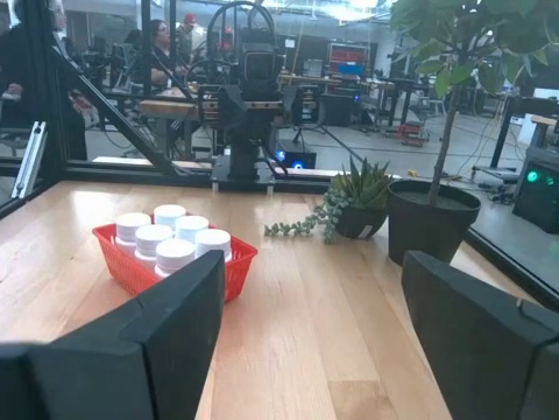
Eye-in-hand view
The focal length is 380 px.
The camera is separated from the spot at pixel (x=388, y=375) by 0.321m.
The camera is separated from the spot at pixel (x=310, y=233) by 0.572m.
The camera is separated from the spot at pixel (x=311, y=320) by 0.382m.
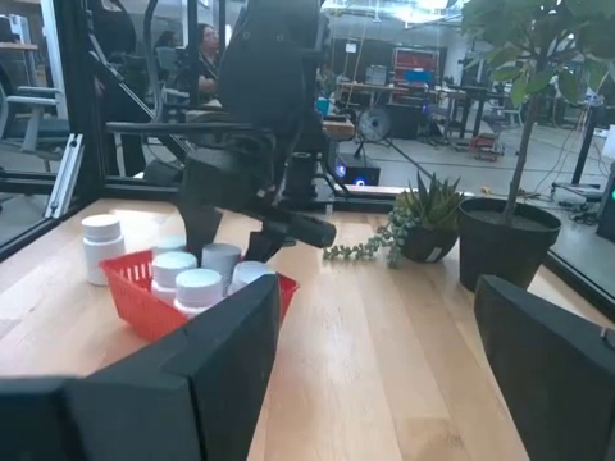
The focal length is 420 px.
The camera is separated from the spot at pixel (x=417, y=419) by 0.304m.
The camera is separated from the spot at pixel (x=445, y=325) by 0.420m.
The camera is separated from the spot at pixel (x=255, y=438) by 0.286m.
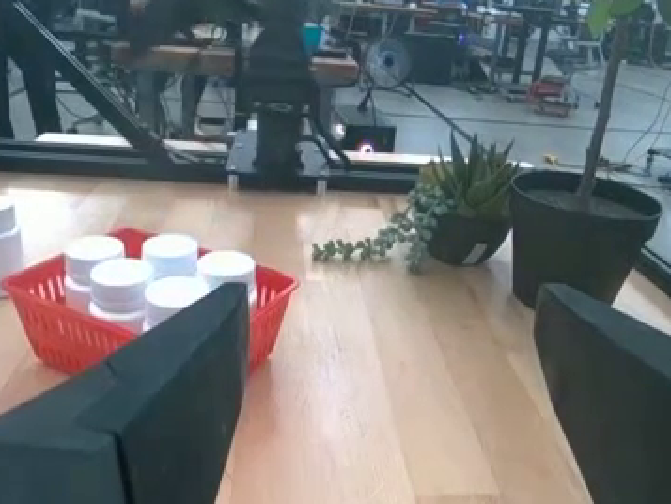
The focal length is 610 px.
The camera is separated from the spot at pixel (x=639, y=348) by 0.077m.
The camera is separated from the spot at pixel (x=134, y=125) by 0.710m.
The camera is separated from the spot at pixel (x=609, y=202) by 0.503m.
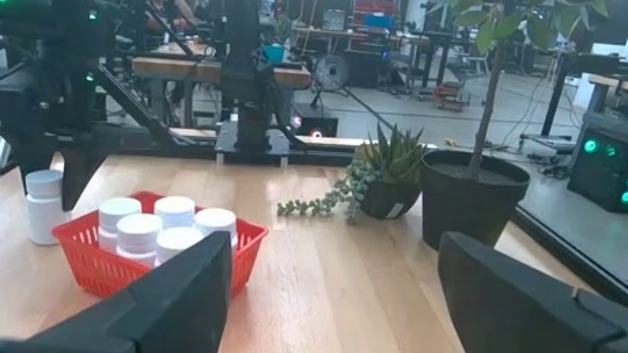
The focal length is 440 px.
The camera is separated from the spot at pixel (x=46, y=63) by 0.387m.
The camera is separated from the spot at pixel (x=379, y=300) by 0.406m.
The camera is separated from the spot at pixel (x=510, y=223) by 0.597m.
